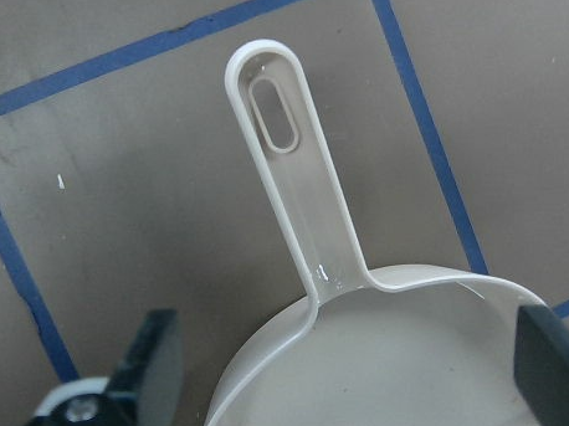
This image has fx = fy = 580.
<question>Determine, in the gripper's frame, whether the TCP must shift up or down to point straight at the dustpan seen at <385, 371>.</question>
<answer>Down.</answer>
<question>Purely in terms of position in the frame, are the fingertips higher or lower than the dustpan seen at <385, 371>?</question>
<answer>Higher.</answer>
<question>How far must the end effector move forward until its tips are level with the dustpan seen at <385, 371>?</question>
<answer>16.2 cm.</answer>
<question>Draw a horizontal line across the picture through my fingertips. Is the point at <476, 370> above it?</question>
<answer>No.</answer>
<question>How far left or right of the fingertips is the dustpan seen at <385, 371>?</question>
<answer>3.2 cm to the right.</answer>
